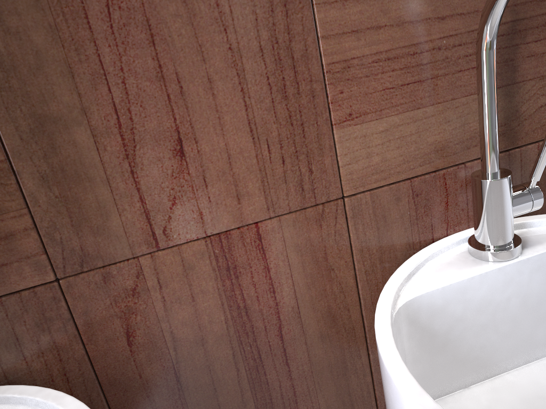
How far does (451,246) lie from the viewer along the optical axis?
57 centimetres

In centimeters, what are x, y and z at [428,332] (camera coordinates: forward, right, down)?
(52, 17, 14)

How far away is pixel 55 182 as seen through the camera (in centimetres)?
45

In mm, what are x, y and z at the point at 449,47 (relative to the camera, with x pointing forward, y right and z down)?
(517, 193, -172)

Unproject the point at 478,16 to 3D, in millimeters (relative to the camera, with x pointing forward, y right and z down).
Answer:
(515, 223, -205)

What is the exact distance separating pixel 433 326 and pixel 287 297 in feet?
0.54

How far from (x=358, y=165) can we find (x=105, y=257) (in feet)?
0.95

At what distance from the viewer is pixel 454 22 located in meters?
0.51

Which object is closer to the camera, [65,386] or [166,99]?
[166,99]

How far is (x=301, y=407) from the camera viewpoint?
605 millimetres

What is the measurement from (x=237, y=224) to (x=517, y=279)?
0.32 metres

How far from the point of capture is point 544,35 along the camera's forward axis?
1.78 ft

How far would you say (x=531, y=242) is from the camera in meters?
0.55

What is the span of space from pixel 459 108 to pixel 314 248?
23 cm

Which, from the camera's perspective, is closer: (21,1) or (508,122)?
(21,1)

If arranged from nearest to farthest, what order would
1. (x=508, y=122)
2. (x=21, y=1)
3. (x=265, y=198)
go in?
1. (x=21, y=1)
2. (x=265, y=198)
3. (x=508, y=122)

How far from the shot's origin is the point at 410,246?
0.58 m

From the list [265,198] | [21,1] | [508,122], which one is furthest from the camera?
[508,122]

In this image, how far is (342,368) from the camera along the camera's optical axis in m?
0.60

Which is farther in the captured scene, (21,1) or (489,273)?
(489,273)

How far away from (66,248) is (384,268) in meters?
0.36

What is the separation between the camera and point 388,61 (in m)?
0.50

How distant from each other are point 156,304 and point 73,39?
28cm
